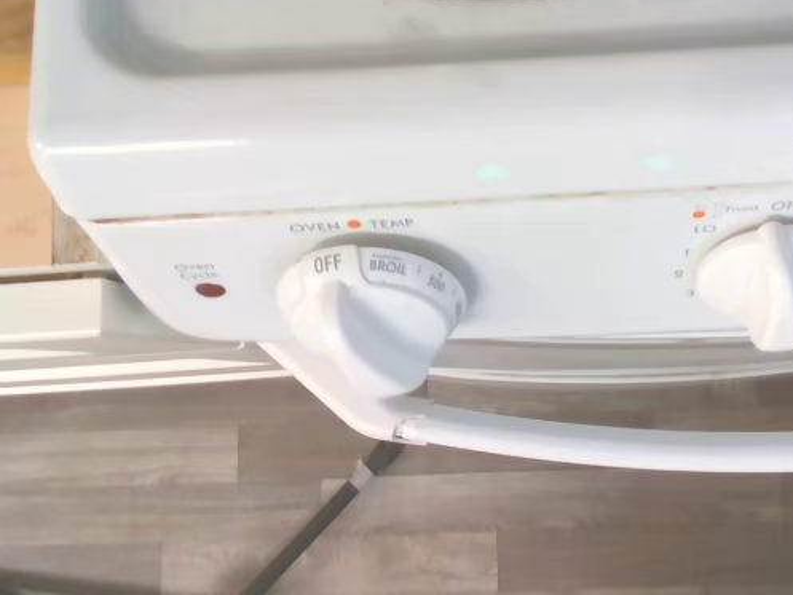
camera range to the burner knob at x=777, y=281:
0.286 metres
the oven knob at x=372, y=307_width:
0.054 metres
the oven handle depth from viewpoint:
0.391 metres
